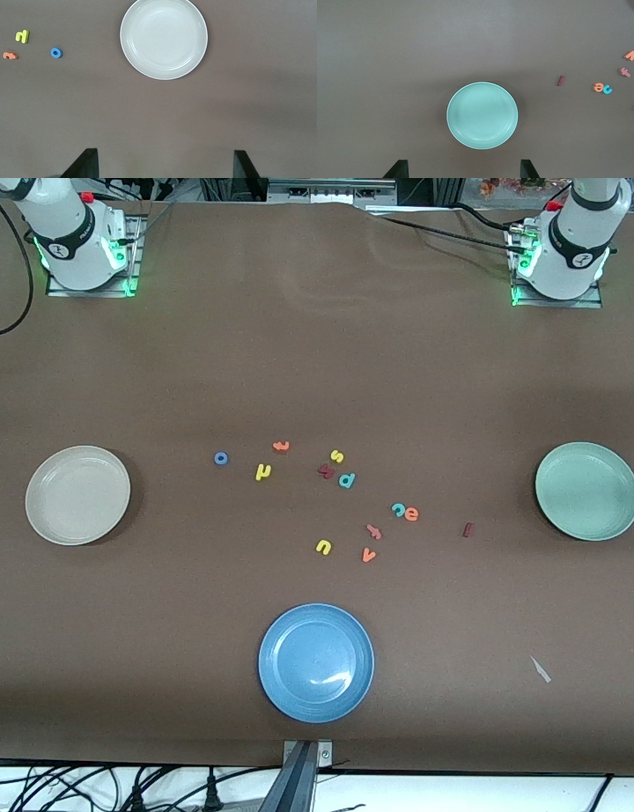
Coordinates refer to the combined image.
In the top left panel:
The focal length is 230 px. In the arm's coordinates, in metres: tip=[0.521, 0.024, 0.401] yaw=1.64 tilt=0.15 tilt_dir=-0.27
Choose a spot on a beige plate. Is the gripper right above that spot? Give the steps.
Beige plate: at (164, 35)
Going straight down, the gripper lands at: (185, 52)
Gap right in the picture ≈ -0.047 m
Gap up in the picture ≈ 0.040 m
Picture right, in the arm's axes = (cos(yaw), sin(yaw)) = (cos(1.64), sin(1.64)) = (-0.069, 0.998)
Picture up, in the arm's axes = (-sin(yaw), cos(yaw)) = (-0.998, -0.069)
Move = gap right * picture right + gap up * picture up = -0.047 * (-0.069, 0.998) + 0.040 * (-0.998, -0.069) = (-0.037, -0.050) m
Goal = tip + move = (0.521, 0.024) + (-0.037, -0.050) = (0.484, -0.026) m
Length of the move = sqrt((-0.037)^2 + (-0.050)^2) = 0.062 m
Lined up (within 0.02 m)? 0.062 >= 0.02, so no
